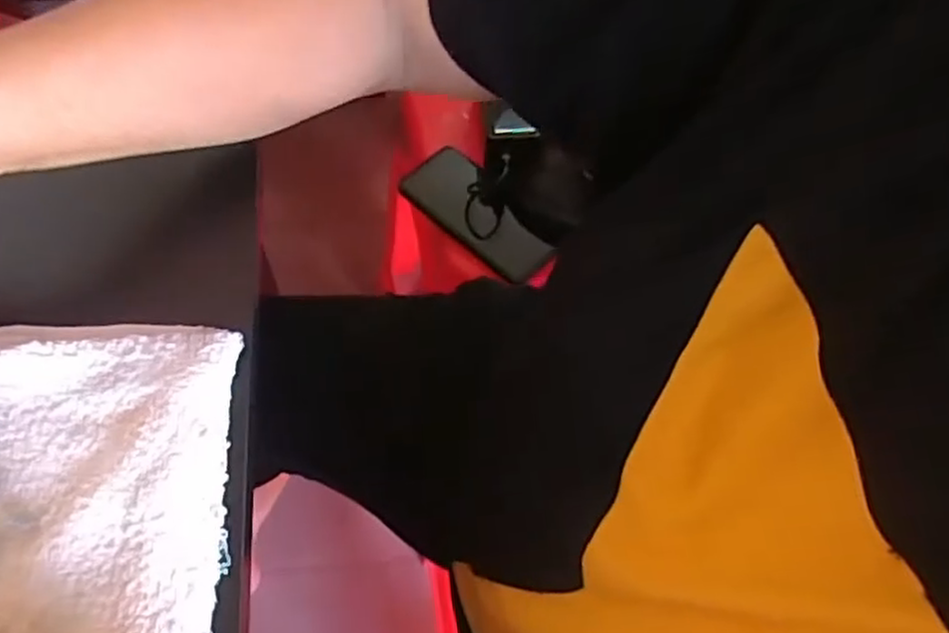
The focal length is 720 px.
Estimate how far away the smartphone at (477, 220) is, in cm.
70.7
